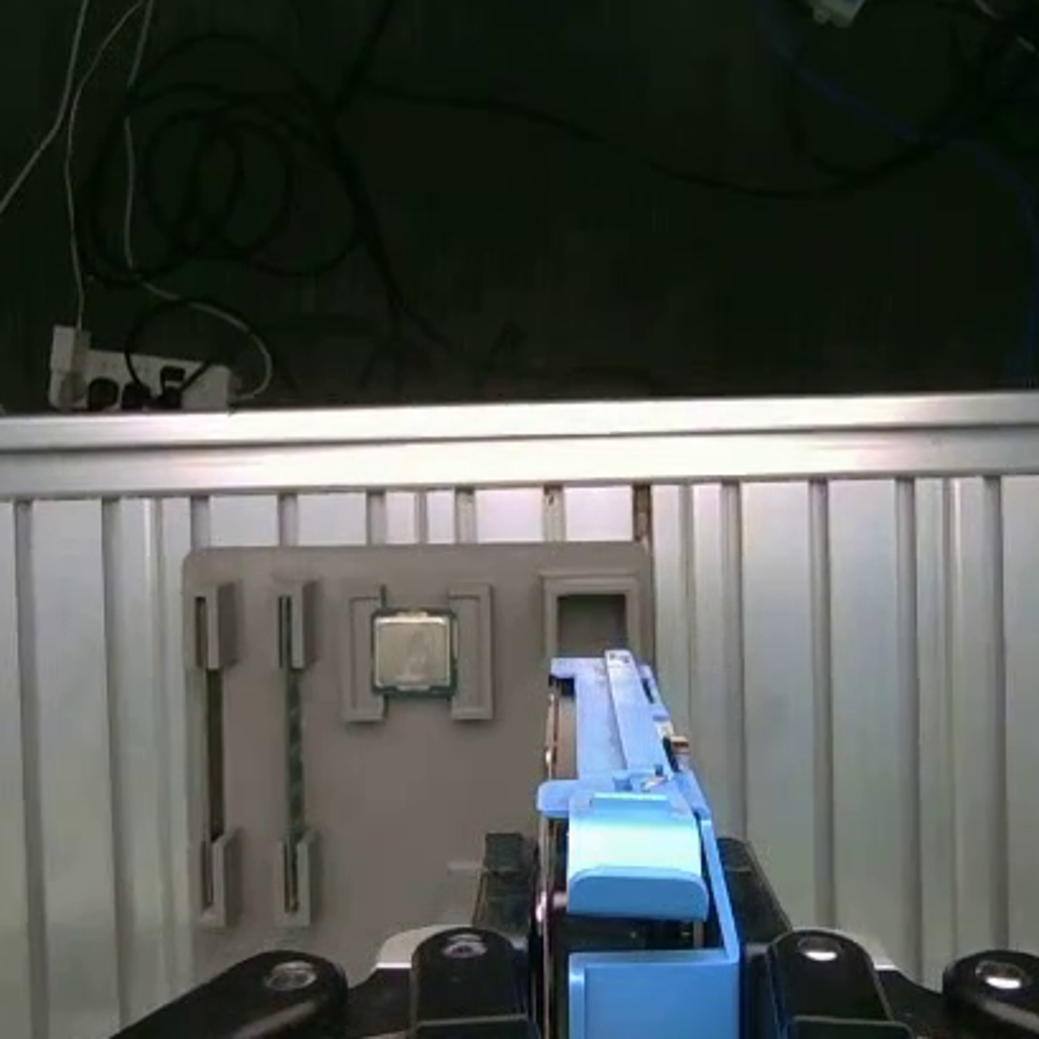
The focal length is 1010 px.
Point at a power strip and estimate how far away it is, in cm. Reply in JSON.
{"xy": [92, 379], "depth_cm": 124.6}
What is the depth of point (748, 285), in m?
1.282
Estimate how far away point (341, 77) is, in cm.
126.8
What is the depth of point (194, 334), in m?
1.273
